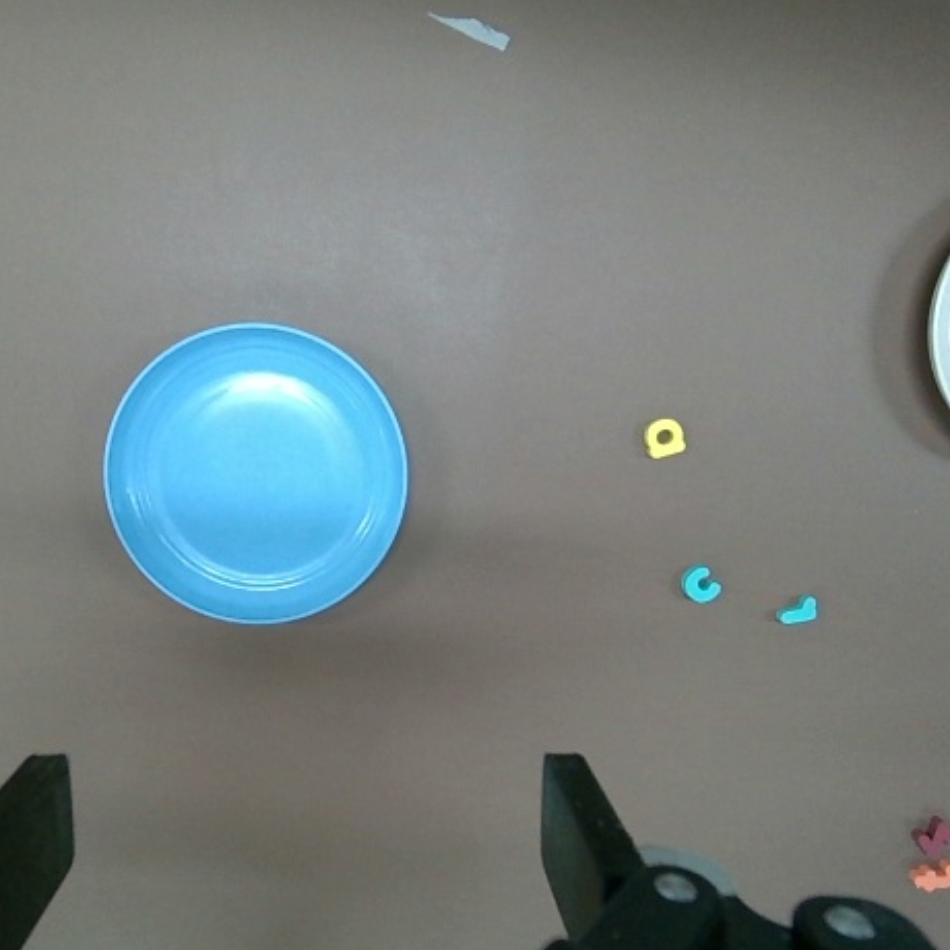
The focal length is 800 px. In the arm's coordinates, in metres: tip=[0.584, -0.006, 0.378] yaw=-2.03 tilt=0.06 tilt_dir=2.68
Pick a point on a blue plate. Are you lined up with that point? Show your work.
Blue plate: at (255, 449)
Where the gripper would land: (344, 479)
Offset right in the picture ≈ -0.060 m
Offset up in the picture ≈ 0.020 m
Picture right, in the arm's axes = (cos(yaw), sin(yaw)) = (cos(-2.03), sin(-2.03)) = (-0.443, -0.896)
Picture up, in the arm's axes = (-sin(yaw), cos(yaw)) = (0.896, -0.443)
Move = offset right × picture right + offset up × picture up = -0.060 × (-0.443, -0.896) + 0.020 × (0.896, -0.443) = (0.044, 0.045) m
New position = tip + move = (0.584, -0.006) + (0.044, 0.045) = (0.628, 0.039) m
Length of the move = √(0.044² + 0.045²) = 0.063 m
Lined up (within 0.02 m)? 0.063 ≥ 0.02, so no
